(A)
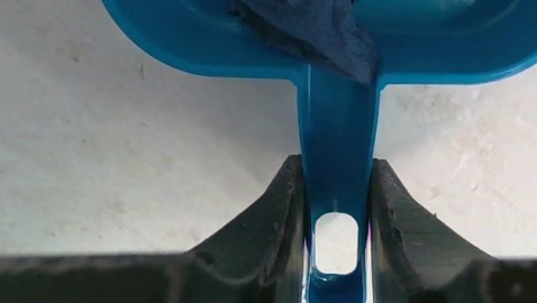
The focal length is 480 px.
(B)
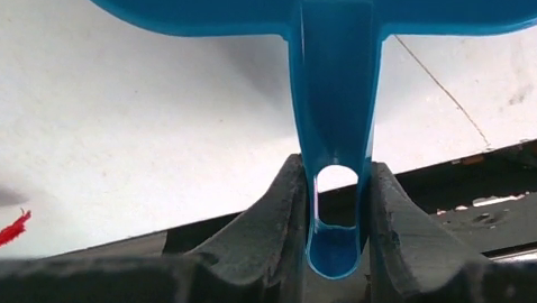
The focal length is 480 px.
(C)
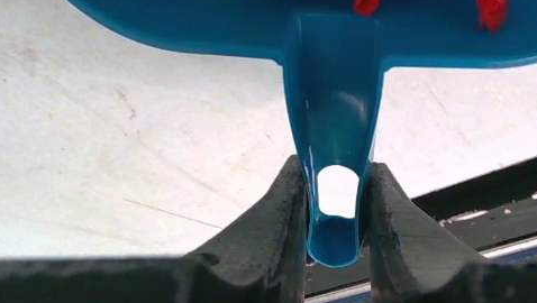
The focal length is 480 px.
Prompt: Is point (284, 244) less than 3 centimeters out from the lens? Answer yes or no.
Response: No

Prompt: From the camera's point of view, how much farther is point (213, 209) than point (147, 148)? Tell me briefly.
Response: Close to 3.8 centimeters.

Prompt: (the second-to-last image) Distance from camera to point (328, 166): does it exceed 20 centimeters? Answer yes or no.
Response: No

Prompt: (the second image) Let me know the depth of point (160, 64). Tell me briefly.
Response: 14.7 centimeters from the camera.

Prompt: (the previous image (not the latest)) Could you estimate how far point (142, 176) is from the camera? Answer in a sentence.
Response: Point (142, 176) sits about 18.8 centimeters away.

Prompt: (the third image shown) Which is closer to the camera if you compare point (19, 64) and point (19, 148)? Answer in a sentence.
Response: Point (19, 64) is closer.

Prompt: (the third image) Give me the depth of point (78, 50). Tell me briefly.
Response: Estimated at 15.6 centimeters.

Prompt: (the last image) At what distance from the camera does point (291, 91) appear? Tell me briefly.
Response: Depth: 9.9 centimeters.

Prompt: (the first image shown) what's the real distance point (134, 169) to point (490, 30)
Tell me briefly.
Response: Approximately 12.2 centimeters.

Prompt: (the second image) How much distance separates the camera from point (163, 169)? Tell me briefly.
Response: Close to 18.4 centimeters.

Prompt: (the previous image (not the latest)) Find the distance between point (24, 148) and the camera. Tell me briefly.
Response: Somewhere near 18.0 centimeters.

